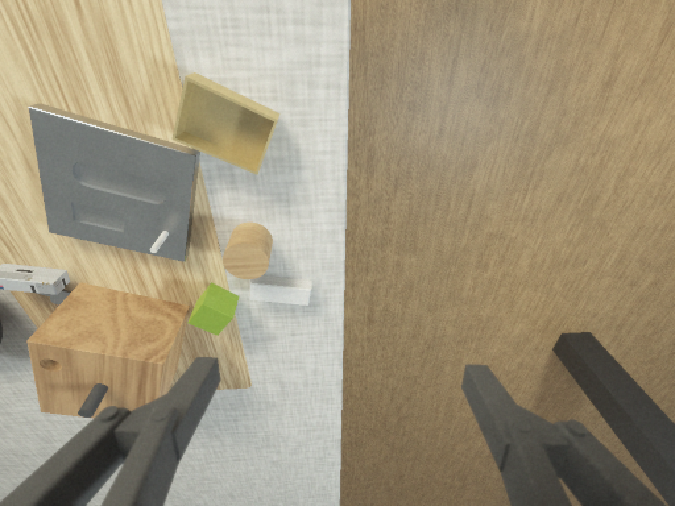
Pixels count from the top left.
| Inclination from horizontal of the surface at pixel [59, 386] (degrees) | 0 deg |
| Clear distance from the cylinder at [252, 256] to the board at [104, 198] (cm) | 4 centimeters |
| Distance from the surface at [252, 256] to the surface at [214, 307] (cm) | 8 centimeters |
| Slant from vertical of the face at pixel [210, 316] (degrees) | 89 deg |
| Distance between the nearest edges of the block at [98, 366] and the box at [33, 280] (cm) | 1 centimeter |
